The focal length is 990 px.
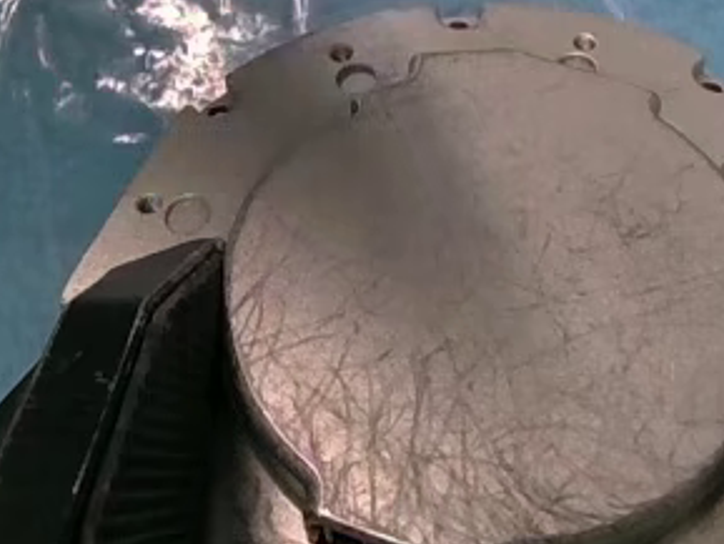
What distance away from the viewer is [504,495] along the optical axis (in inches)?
3.30

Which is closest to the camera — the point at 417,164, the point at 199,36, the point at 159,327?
the point at 159,327

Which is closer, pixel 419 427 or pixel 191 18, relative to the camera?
pixel 419 427

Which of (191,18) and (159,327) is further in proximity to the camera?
(191,18)

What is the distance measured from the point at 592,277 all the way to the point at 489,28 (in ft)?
0.142

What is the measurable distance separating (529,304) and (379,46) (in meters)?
0.044

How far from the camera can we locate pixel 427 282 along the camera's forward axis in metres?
0.095

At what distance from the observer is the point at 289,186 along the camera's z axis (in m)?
0.102

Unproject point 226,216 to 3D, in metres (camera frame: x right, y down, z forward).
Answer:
(-0.014, -0.006, 0.106)

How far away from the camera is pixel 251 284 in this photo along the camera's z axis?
96 mm

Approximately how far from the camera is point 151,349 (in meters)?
0.080

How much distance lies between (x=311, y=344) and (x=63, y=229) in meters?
0.087

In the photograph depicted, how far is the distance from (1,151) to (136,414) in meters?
0.117

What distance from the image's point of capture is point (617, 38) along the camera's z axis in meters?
0.122

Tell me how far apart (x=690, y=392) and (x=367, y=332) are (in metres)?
0.029

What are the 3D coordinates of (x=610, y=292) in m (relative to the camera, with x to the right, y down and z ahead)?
(0.024, 0.002, 0.094)

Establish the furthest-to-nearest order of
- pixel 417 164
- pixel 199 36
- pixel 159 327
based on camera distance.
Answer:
pixel 199 36, pixel 417 164, pixel 159 327

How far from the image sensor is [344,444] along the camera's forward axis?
0.087 metres

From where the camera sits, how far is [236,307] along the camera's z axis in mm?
95

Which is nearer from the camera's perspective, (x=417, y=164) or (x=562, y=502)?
(x=562, y=502)

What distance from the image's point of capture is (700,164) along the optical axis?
102mm

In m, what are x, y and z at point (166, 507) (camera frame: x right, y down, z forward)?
(-0.015, 0.018, 0.080)
